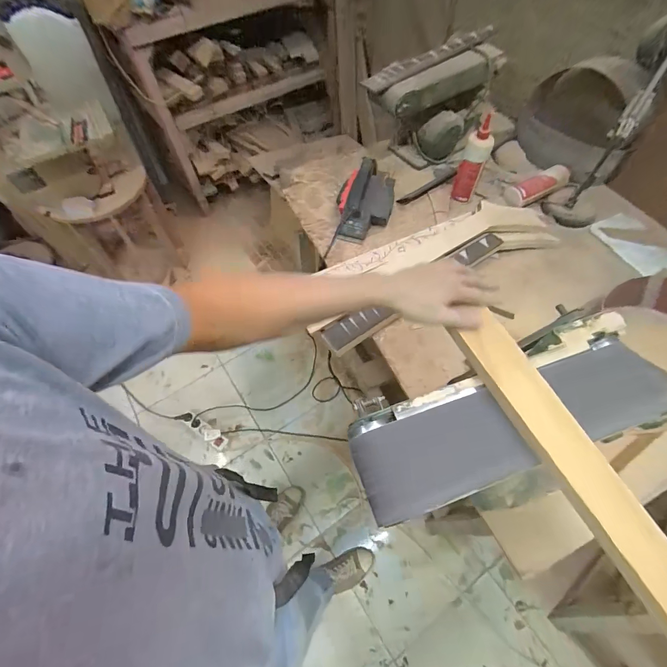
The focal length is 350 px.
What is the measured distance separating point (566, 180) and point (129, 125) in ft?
5.831

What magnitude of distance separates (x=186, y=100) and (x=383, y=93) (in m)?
1.001

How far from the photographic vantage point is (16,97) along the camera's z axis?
1.042 meters

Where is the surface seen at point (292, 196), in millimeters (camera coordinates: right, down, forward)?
(-127, -423, 1069)

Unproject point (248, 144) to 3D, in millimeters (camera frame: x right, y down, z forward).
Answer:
(-455, -1018, 1859)

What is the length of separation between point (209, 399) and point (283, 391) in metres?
0.299

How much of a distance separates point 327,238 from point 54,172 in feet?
3.441

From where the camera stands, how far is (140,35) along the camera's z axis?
119.5 centimetres

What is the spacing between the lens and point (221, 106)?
62.52 inches

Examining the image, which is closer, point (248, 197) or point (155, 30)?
point (155, 30)

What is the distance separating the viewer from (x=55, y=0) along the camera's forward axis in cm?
120.4

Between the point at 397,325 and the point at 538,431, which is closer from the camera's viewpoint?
the point at 538,431

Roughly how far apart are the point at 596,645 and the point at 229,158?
7.500 ft

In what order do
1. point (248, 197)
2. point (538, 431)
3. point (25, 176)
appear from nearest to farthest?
point (538, 431), point (25, 176), point (248, 197)

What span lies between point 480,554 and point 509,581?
0.109 metres

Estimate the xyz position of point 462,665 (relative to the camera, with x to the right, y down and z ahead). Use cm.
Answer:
(38.8, 99.9, 104.1)

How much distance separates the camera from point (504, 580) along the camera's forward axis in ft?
3.665

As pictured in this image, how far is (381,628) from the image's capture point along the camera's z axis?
1.090 metres

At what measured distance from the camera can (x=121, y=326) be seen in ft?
0.891

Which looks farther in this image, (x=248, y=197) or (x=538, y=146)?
(x=248, y=197)

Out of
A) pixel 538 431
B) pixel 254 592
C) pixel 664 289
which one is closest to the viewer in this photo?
pixel 254 592

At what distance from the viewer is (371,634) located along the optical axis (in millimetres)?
1088

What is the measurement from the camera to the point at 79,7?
119.0 cm
